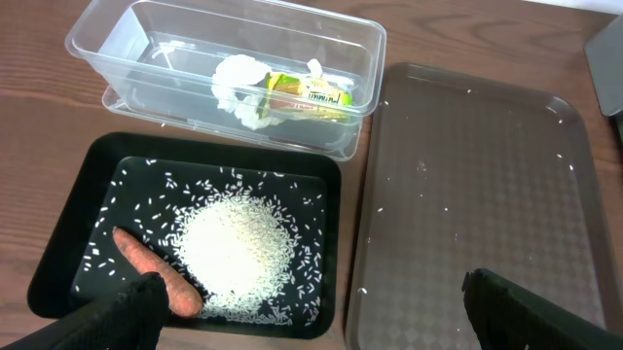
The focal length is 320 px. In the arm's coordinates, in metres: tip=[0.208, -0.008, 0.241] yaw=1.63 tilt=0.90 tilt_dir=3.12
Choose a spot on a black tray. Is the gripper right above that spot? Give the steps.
Black tray: pixel (68, 233)
Where the gripper would land: (284, 313)
Offset right in the image ≈ -0.219 m
Offset up in the image ≈ 0.068 m
Image right, in the arm's axes = (cos(yaw), sin(yaw)) = (cos(1.63), sin(1.63)) = (-0.059, 0.998)
Image up, in the arm's axes = (-sin(yaw), cos(yaw)) = (-0.998, -0.059)
Move = offset right * image right + offset up * image up = -0.219 * (-0.059, 0.998) + 0.068 * (-0.998, -0.059) = (-0.055, -0.223) m
Goal = tip + move = (0.208, -0.008) + (-0.055, -0.223) = (0.153, -0.231) m
Distance to move = sqrt((-0.055)^2 + (-0.223)^2) = 0.230 m
Lined up (within 0.02 m)? 0.230 >= 0.02, so no
